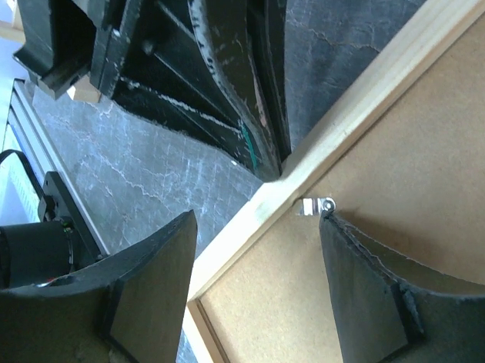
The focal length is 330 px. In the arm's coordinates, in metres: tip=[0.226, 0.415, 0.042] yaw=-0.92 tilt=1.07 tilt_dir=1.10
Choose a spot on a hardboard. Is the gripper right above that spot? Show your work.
Hardboard: pixel (459, 183)
Where the gripper would land: (282, 215)
Offset right in the picture ≈ 0.077 m
Offset up in the picture ≈ 0.015 m
Picture right, in the arm's axes = (cos(yaw), sin(yaw)) = (cos(-0.92), sin(-0.92)) = (0.606, -0.796)
Picture up, in the arm's axes = (-sin(yaw), cos(yaw)) = (0.796, 0.606)
Move = offset right × picture right + offset up × picture up = 0.077 × (0.606, -0.796) + 0.015 × (0.796, 0.606) = (0.059, -0.052) m
Goal = tip + move = (0.226, 0.415) + (0.059, -0.052) = (0.285, 0.363) m
Length of the move = √(0.059² + (-0.052)²) = 0.079 m
Lined up (within 0.02 m)? 0.079 ≥ 0.02, so no
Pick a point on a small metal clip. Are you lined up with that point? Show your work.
Small metal clip: pixel (314, 206)
Where the gripper would land: (282, 215)
Offset right in the picture ≈ 0.016 m
Offset up in the picture ≈ 0.004 m
Picture right, in the arm's axes = (cos(yaw), sin(yaw)) = (cos(-0.92), sin(-0.92)) = (0.606, -0.796)
Picture up, in the arm's axes = (-sin(yaw), cos(yaw)) = (0.796, 0.606)
Move = offset right × picture right + offset up × picture up = 0.016 × (0.606, -0.796) + 0.004 × (0.796, 0.606) = (0.013, -0.010) m
Goal = tip + move = (0.226, 0.415) + (0.013, -0.010) = (0.239, 0.405) m
Length of the move = √(0.013² + (-0.010)²) = 0.016 m
Lined up (within 0.02 m)? 0.016 < 0.02, so yes
